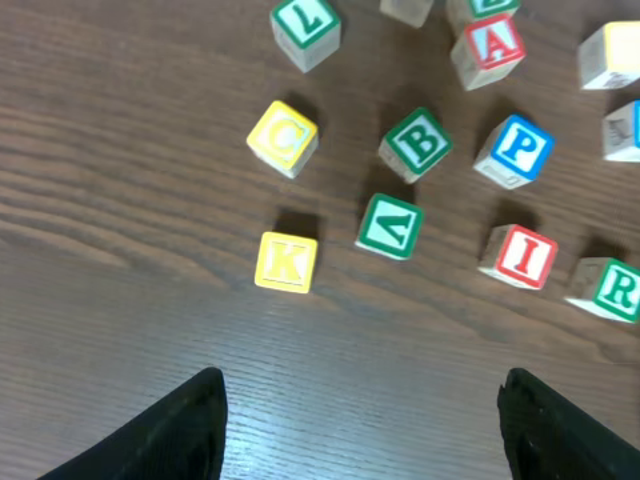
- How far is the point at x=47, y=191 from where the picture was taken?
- 277 millimeters.
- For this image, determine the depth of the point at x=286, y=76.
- Approximately 277 millimeters.
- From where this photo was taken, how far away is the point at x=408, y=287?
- 268 millimeters.
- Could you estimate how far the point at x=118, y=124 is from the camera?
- Around 278 millimeters.
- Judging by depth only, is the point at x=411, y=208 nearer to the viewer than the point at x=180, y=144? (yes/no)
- yes
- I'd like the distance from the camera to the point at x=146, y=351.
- Maybe 270 millimeters.
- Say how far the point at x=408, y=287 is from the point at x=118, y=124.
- Roughly 206 millimeters in a straight line.
